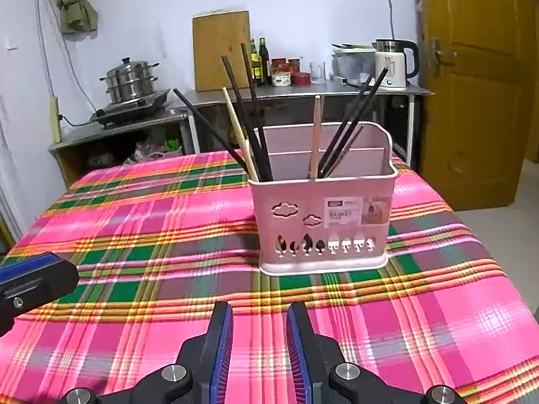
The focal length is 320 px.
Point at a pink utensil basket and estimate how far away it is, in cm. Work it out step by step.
Location: (323, 225)
Edge pixels: (253, 202), (392, 193)
Size in pixels = √((392 − 253)² + (202 − 193)²) = 139 px
Actual size ≈ 13.8 cm
Distance from the camera = focal length × actual size / size in pixels = 320 × 13.8 / 139 = 31.8 cm
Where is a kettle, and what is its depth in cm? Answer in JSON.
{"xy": [391, 56], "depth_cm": 112.2}
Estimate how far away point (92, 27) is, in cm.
136.7
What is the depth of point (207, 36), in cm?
145.7
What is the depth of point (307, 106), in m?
1.611
